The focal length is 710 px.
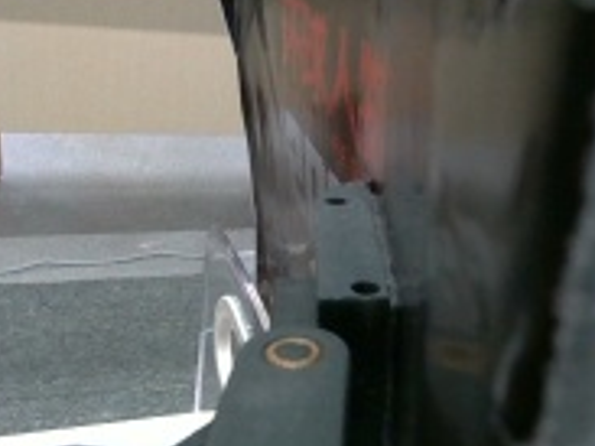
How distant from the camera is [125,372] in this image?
4.516 feet

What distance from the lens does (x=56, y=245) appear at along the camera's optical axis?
1.715 meters

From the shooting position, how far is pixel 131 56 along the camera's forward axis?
1425mm

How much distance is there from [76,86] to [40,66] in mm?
77

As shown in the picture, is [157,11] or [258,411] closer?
[258,411]

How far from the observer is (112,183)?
2.022 metres

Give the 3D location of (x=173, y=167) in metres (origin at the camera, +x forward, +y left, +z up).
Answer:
(2.168, 0.374, 0.171)

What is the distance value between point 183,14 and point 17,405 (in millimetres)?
791

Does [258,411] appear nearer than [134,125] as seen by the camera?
Yes

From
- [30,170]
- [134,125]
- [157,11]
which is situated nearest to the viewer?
[157,11]

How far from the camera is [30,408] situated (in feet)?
4.171

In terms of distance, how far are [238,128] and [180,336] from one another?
0.470 meters

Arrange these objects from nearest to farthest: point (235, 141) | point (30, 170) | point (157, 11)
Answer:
point (157, 11) < point (30, 170) < point (235, 141)

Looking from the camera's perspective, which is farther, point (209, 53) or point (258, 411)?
point (209, 53)

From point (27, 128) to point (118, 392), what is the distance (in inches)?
22.16

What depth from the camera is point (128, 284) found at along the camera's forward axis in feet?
5.318

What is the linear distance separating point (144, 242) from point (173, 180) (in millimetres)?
360

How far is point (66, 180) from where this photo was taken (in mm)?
1994

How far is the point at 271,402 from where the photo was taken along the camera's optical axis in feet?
0.221

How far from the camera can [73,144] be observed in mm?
2200

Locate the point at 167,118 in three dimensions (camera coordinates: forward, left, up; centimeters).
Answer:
(152.3, 27.8, 22.5)

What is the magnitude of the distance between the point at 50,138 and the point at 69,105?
81.0cm

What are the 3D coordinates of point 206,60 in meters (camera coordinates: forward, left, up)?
(1.471, 0.189, 0.341)
